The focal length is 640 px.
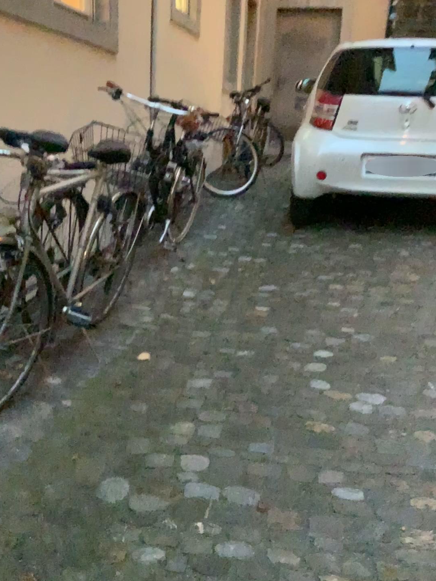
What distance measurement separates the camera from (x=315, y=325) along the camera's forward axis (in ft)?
10.6

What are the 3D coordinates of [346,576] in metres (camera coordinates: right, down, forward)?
(0.32, 0.72, 1.63)

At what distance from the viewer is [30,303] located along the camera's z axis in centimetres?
247

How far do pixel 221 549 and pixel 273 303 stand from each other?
195cm

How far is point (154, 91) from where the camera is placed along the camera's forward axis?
483cm

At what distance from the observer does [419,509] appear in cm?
188

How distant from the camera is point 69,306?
2541 mm

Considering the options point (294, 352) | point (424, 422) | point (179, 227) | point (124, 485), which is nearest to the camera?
point (124, 485)

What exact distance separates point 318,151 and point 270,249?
88cm

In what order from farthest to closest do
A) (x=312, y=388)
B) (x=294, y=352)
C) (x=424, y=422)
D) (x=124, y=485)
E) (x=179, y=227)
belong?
(x=179, y=227)
(x=294, y=352)
(x=312, y=388)
(x=424, y=422)
(x=124, y=485)

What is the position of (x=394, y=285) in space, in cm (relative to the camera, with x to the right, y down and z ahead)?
(106, -3, 387)

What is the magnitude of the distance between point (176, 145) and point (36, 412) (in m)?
2.50

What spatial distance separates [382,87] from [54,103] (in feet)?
9.04

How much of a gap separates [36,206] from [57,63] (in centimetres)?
103

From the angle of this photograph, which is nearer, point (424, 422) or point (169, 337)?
point (424, 422)

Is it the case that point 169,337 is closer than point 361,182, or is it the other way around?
point 169,337

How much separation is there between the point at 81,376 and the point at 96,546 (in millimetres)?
1016

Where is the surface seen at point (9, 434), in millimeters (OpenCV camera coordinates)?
(-718, 494, 2208)

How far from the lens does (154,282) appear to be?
3.83m

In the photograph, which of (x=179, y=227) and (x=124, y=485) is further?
(x=179, y=227)

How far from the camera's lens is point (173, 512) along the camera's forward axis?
73.0 inches

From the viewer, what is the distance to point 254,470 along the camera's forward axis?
2071 millimetres

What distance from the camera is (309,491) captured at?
196 cm
